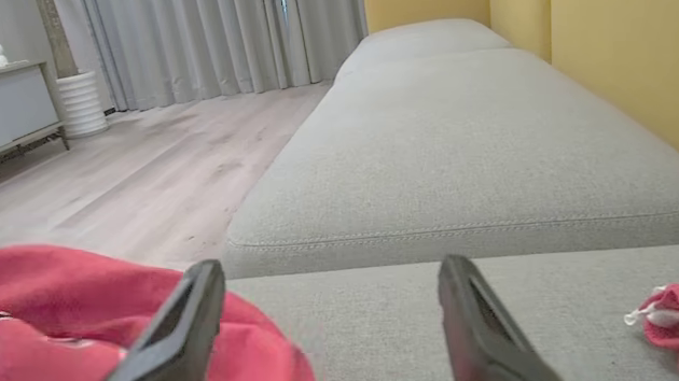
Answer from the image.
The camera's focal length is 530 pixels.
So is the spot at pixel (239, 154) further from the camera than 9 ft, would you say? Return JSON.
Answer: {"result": false}
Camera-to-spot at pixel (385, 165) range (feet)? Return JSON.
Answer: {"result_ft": 2.2}
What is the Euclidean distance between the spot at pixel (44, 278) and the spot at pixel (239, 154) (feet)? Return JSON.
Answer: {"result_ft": 6.6}
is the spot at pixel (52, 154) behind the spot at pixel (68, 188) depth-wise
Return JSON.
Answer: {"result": true}
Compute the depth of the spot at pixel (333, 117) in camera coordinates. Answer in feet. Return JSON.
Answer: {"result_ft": 3.1}
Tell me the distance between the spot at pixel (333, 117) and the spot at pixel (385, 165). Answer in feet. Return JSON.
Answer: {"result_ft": 1.1}
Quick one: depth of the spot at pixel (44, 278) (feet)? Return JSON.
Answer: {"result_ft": 0.9}
